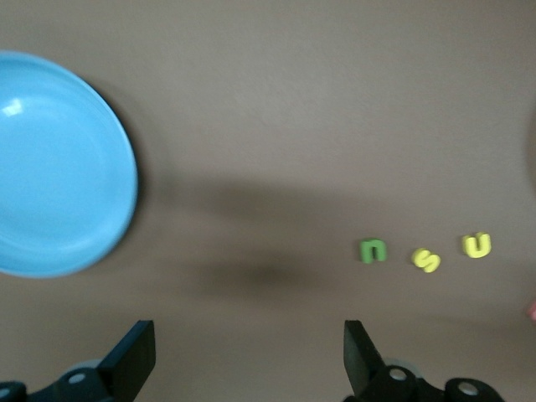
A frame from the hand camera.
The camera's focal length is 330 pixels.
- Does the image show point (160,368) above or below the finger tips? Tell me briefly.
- Point (160,368) appears below the finger tips in the image.
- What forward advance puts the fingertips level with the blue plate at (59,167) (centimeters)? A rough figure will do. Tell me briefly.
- Roughly 15 centimetres ahead of the tips.
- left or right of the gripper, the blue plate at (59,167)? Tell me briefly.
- Left, as far as I can tell.
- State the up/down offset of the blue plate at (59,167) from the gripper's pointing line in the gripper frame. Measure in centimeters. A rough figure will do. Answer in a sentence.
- Moving 8 centimetres up aligns it.
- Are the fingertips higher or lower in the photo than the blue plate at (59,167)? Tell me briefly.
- The fingertips are lower in the photo.
